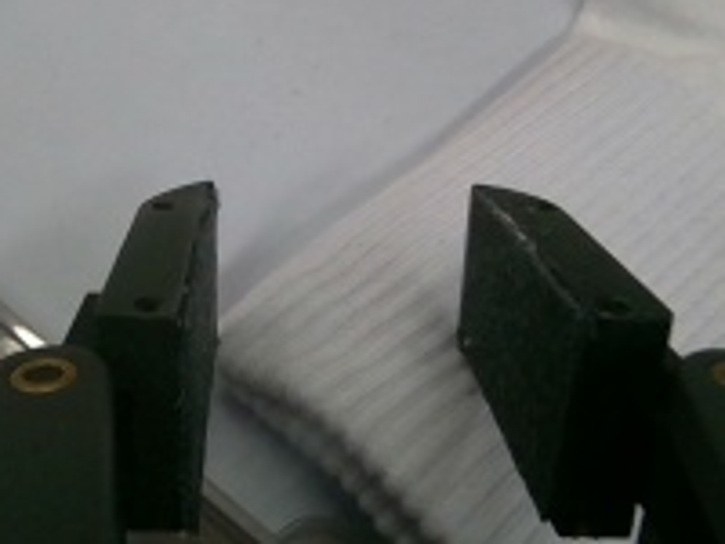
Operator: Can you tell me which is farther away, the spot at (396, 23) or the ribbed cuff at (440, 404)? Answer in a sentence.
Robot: The spot at (396, 23) is more distant.
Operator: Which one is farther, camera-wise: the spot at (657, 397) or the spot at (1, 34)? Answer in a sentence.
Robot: The spot at (1, 34) is the farther one.
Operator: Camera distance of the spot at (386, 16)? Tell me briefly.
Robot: Roughly 5.7 inches from the viewpoint.
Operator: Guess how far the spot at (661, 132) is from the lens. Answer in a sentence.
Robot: The spot at (661, 132) sits about 5.5 inches away.
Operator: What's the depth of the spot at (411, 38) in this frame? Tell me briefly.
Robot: Maybe 5.7 inches.
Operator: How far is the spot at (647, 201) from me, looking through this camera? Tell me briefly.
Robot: Somewhere near 5.2 inches.
